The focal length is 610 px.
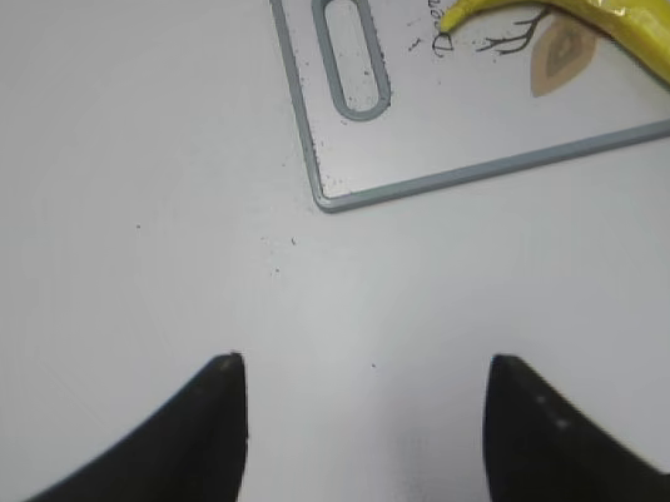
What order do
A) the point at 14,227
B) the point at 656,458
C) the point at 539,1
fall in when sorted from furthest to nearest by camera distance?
the point at 14,227 → the point at 539,1 → the point at 656,458

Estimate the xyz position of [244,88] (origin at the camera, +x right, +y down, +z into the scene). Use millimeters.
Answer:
(-65, -117, 443)

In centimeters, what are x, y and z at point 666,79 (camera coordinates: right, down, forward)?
(21.0, -10.8, 38.3)

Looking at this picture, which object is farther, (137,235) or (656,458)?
(137,235)

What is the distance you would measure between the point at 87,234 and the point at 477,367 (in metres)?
0.281

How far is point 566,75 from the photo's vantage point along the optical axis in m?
0.405

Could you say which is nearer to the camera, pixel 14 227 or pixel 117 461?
pixel 117 461

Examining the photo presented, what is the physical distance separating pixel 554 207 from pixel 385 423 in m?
0.175

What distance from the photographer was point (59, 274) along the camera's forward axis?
0.435 metres

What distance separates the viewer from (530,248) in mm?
391

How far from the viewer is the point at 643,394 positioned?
1.196 feet

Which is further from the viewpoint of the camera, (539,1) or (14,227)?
(14,227)

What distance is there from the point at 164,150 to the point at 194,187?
0.036 meters

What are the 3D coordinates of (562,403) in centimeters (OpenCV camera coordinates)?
(3.6, 2.4, 9.7)

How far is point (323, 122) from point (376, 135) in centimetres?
3.8

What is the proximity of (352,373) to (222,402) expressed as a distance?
296mm

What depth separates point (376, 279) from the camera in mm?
402

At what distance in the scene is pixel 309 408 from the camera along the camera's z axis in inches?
15.43

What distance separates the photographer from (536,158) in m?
0.397

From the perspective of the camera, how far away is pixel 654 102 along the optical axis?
39.3 cm

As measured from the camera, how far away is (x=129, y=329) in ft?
1.378

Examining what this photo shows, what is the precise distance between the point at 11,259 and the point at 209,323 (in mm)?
153

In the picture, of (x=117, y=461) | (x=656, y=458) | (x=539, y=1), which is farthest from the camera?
(x=539, y=1)
